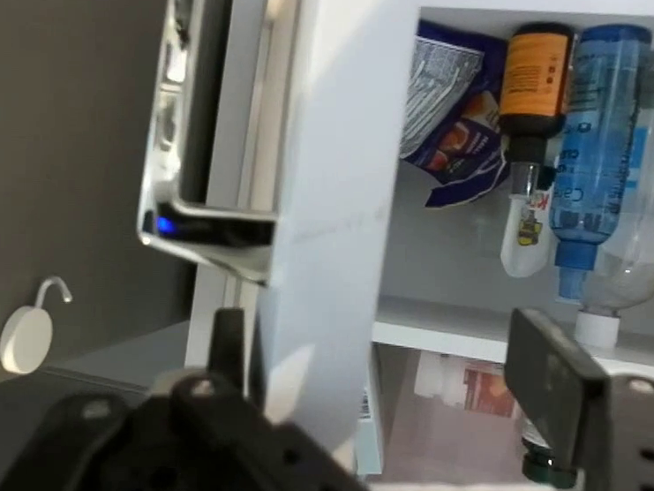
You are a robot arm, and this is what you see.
The depth of the spot at (500, 59) is 54 cm.
Seen from the camera, the spot at (281, 464) lies at a depth of 9 cm.
Seen from the camera, of the spot at (111, 242) and the spot at (469, 26) the further one is the spot at (469, 26).
